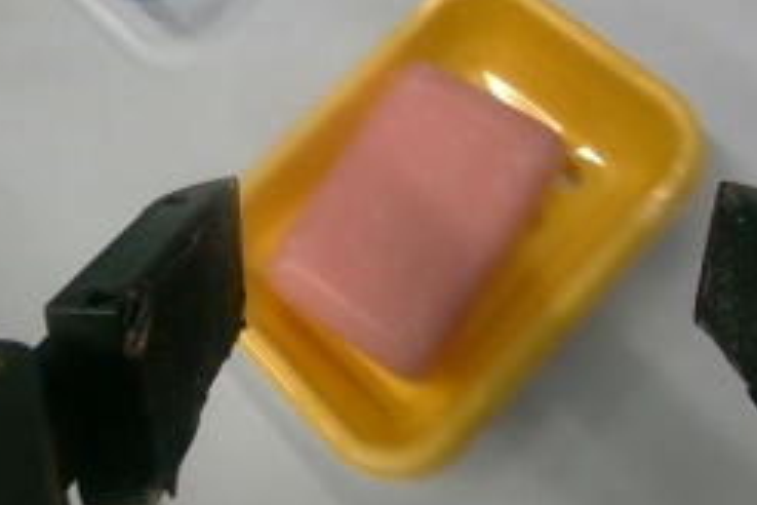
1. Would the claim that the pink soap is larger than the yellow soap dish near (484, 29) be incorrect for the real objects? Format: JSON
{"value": "yes"}
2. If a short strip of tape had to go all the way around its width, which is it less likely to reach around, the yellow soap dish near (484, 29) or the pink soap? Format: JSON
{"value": "the yellow soap dish"}
